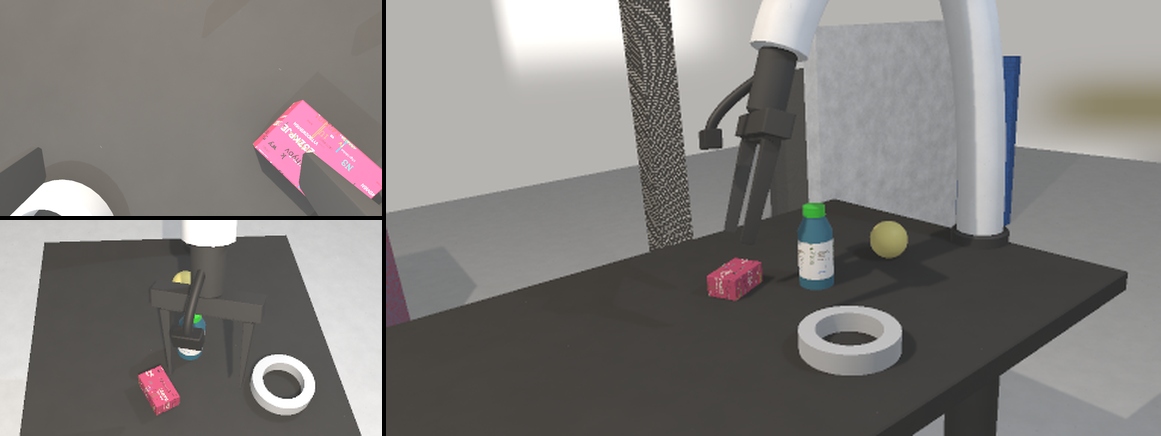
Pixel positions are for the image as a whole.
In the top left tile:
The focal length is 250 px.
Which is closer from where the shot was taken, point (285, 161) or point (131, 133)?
point (285, 161)

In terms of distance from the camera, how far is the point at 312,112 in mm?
164

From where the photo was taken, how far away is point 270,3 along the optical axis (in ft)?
0.67

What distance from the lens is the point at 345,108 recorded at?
7.42 inches

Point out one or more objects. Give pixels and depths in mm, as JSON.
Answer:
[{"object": "box", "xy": [320, 140], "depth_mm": 163}]

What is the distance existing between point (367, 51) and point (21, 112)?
11.99 inches

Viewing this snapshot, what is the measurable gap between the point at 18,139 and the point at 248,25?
0.777 feet

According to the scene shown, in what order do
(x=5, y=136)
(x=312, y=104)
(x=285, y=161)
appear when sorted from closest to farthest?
(x=285, y=161) → (x=312, y=104) → (x=5, y=136)

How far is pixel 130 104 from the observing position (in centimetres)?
22.1

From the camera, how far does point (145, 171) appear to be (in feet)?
0.71

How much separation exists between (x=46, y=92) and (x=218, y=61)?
164 mm

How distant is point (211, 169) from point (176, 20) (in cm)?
13.0

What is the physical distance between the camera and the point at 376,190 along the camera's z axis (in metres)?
0.15

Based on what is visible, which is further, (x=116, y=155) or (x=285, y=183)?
(x=116, y=155)

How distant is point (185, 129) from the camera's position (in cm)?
21.1

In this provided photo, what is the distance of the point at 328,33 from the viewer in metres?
0.19

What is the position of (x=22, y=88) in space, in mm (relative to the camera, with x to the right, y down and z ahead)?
(-163, -19, 243)

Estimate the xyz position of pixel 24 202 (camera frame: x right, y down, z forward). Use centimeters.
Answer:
(-13.8, 7.9, 20.8)
